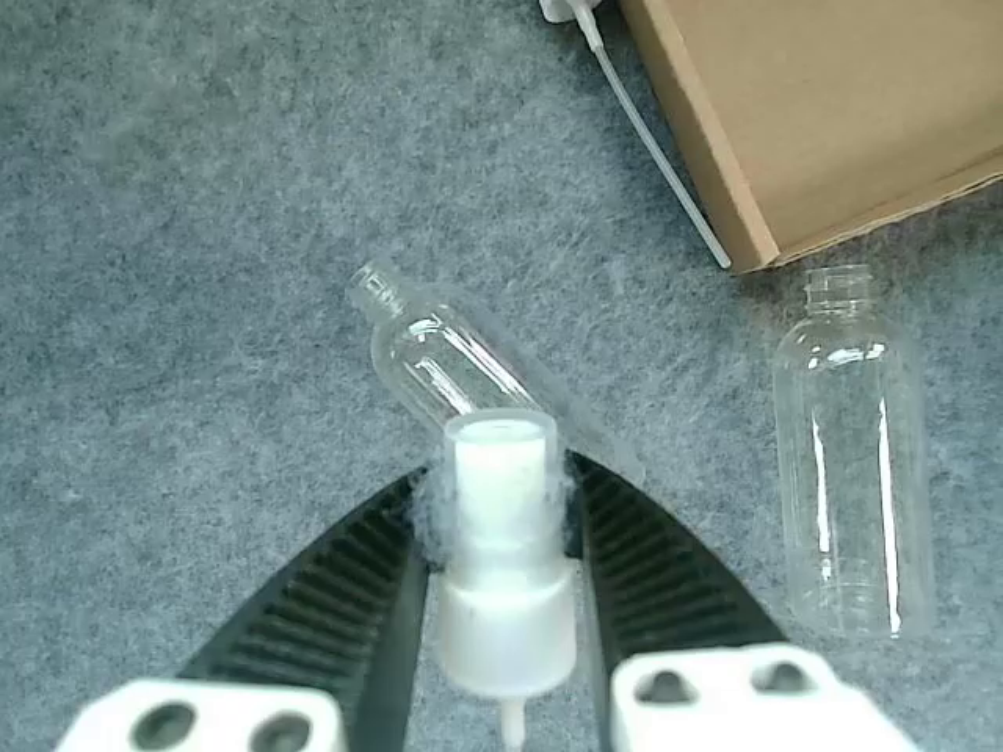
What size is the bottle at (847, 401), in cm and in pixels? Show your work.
Actual size: about 12.7 cm
Edge pixels: (838, 266), (864, 633)
Size in the image = sqrt((864 - 838)^2 + (633 - 266)^2) = 368 px
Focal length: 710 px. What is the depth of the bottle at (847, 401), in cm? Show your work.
Distance from the camera = focal length * actual size / size in the image = 710 * 12.7 / 368 = 24.5 cm
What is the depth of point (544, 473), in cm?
12.1
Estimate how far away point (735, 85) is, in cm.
23.0
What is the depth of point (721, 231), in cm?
22.7
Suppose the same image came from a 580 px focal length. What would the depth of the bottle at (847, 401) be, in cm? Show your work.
Distance from the camera = focal length * actual size / size in the image = 580 * 12.7 / 368 = 20.0 cm
